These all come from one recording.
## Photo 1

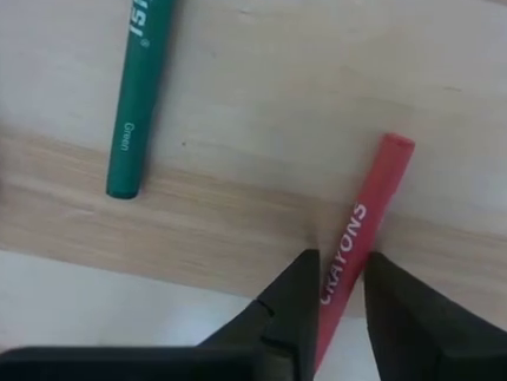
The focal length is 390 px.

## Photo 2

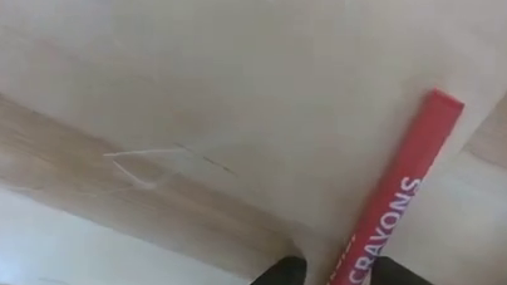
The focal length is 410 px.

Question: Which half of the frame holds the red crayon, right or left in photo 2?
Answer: Right

